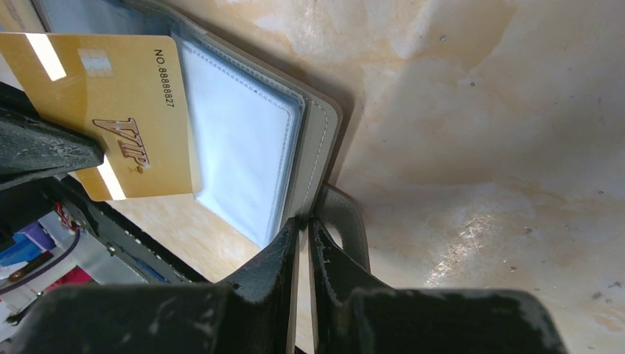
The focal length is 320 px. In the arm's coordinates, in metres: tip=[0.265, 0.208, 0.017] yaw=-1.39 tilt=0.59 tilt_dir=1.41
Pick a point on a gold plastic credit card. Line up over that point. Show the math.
Gold plastic credit card: pixel (126, 110)
Spot straight below the gripper: (309, 216)
Gap right in the picture ≈ -0.069 m
Gap up in the picture ≈ 0.050 m
Picture right, in the arm's axes = (cos(yaw), sin(yaw)) = (cos(-1.39), sin(-1.39)) = (0.180, -0.984)
Picture up, in the arm's axes = (-sin(yaw), cos(yaw)) = (0.984, 0.180)
Move = gap right × picture right + gap up × picture up = -0.069 × (0.180, -0.984) + 0.050 × (0.984, 0.180) = (0.037, 0.077) m
Goal = tip + move = (0.265, 0.208) + (0.037, 0.077) = (0.302, 0.285) m
Distance to move = √(0.037² + 0.077²) = 0.085 m
Lined up to begin with (within 0.02 m)? 0.085 ≥ 0.02, so no
